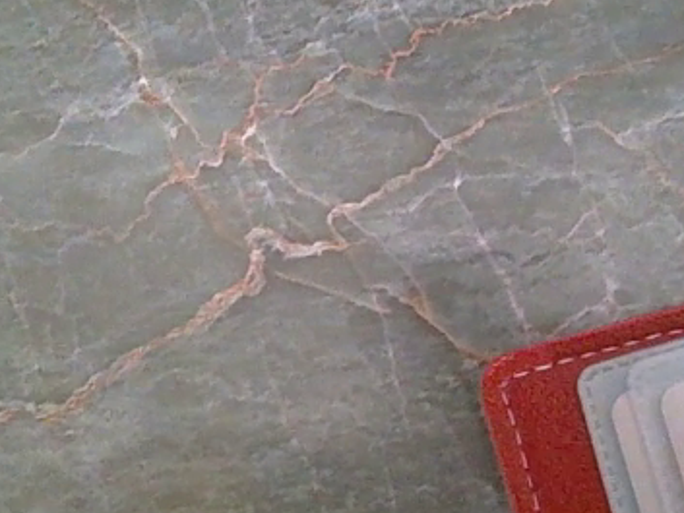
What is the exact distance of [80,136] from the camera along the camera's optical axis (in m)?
0.12

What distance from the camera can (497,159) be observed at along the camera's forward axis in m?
0.11

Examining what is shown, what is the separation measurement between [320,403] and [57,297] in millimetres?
42

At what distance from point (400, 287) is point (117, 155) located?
4.6cm

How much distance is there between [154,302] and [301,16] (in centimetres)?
4.6

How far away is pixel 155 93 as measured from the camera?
0.376ft

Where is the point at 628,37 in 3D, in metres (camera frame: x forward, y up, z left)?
(0.105, 0.030, -0.040)

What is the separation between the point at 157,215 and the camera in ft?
0.37

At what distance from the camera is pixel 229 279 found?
11.1 cm

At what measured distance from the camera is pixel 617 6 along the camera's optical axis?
10.6cm

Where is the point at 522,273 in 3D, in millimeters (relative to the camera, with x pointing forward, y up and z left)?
(105, -2, -25)

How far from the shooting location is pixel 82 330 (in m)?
0.11

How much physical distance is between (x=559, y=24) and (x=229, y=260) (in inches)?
2.25

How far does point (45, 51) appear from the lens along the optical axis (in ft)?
0.39

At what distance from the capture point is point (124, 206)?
11.4 centimetres

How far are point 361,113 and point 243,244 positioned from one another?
0.03 meters

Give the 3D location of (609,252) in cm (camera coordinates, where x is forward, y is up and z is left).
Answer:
(10.3, 0.1, -3.7)
